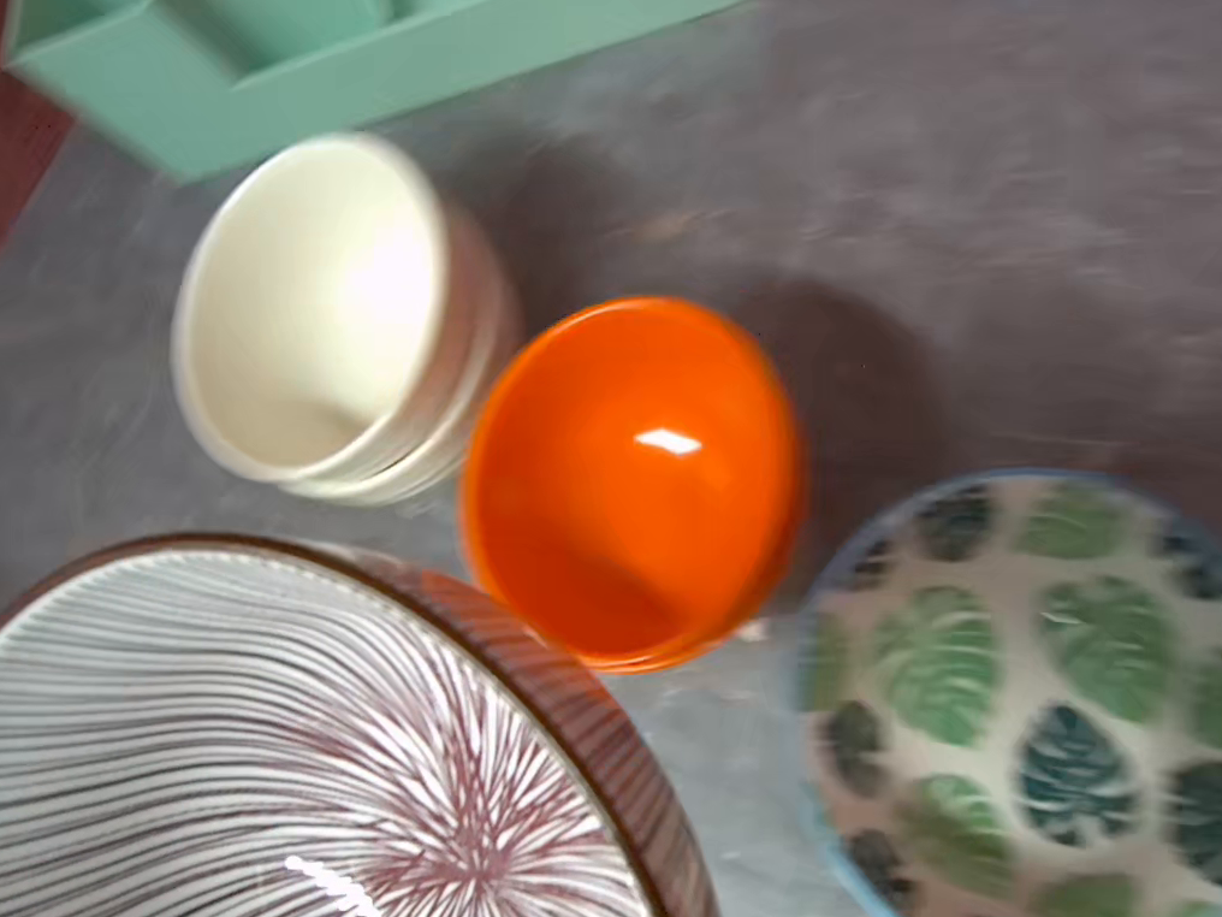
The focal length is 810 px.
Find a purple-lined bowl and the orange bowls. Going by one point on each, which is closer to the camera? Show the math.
Purple-lined bowl: pixel (265, 897), depth ≈ 13.3 cm
Orange bowls: pixel (629, 474), depth ≈ 29.6 cm
Comparison: 13.3 < 29.6
Closer: purple-lined bowl
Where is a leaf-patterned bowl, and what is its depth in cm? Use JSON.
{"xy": [1051, 726], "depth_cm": 24.6}
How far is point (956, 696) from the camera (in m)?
0.253
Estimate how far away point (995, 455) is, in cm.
28.9
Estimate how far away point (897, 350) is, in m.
0.308
